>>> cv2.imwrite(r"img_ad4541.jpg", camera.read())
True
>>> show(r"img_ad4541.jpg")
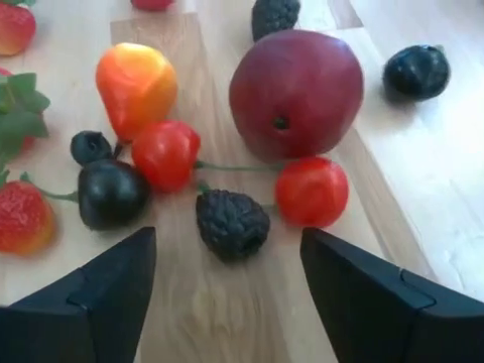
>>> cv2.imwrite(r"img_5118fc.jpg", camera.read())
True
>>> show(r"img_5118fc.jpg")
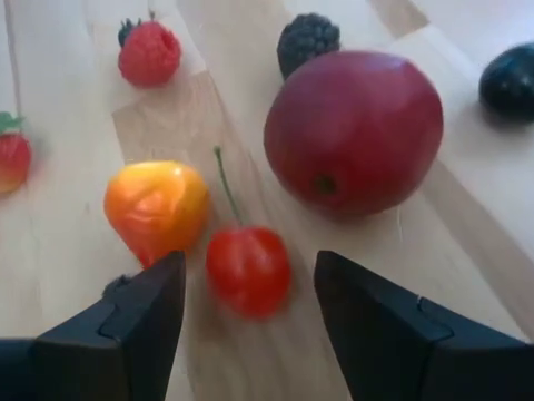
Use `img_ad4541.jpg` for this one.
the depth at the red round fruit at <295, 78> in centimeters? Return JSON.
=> {"result_cm": 10.6}
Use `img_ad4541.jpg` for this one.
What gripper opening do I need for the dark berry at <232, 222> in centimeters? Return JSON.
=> {"result_cm": 2.5}
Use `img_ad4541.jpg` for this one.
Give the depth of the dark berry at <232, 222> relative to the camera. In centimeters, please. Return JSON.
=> {"result_cm": 10.6}
